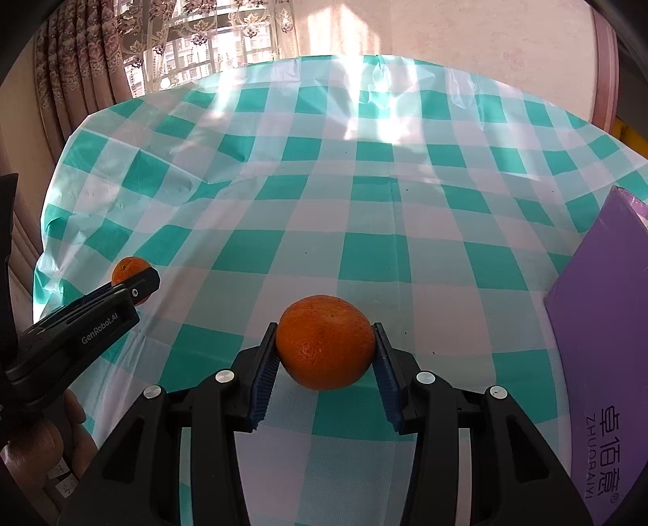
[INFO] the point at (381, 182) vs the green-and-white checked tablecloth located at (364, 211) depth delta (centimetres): 4.1
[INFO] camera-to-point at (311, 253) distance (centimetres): 21.3
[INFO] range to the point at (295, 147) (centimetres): 36.5
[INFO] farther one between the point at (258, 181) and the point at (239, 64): point at (239, 64)
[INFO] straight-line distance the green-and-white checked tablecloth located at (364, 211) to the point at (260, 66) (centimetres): 38.1
